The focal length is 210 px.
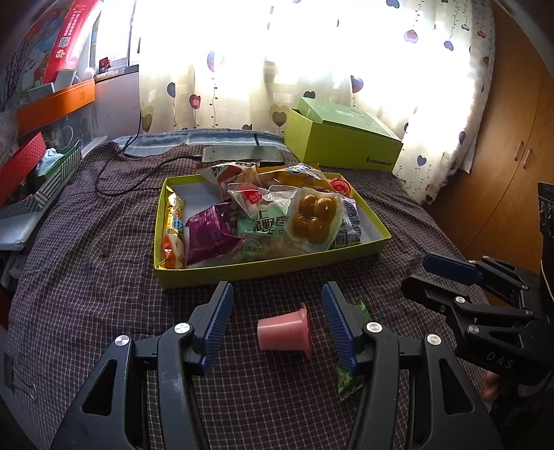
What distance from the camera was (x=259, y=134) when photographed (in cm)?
50.0

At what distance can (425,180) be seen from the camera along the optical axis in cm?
76.2

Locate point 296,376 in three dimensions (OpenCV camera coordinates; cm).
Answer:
(1.8, 12.2, 15.0)

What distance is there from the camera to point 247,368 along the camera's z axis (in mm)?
150

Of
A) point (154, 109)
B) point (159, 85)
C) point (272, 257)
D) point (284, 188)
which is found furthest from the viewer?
point (154, 109)

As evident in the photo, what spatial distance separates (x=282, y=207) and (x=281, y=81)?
53.0 cm

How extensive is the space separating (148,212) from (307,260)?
21.5cm

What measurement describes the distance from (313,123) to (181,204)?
286 millimetres

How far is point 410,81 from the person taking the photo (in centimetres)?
50.8

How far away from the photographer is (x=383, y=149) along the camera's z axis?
0.440 meters

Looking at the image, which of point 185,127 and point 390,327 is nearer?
point 390,327

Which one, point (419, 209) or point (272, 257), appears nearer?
point (272, 257)

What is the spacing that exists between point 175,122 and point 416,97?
2.719 feet

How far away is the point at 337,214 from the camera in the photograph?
22.8 cm

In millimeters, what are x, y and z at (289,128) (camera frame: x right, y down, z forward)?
(34, -254, 479)

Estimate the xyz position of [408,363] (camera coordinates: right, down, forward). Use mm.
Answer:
(54, 53, 61)

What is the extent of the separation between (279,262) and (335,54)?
0.669 m

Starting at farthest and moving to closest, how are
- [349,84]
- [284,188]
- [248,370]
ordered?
[349,84], [284,188], [248,370]

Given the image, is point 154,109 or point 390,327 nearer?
point 390,327

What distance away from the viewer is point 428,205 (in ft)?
2.866

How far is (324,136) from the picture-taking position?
1.278ft

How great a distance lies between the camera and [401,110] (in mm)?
576
